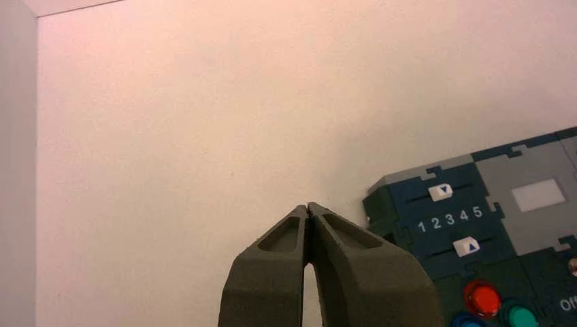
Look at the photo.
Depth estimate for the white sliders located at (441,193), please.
approximately 11.5 inches
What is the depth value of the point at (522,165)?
approximately 12.2 inches
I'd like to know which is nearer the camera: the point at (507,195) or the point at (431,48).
the point at (507,195)
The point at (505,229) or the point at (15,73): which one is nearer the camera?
the point at (505,229)
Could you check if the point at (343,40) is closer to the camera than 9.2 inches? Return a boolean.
false
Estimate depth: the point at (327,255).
approximately 4.0 inches
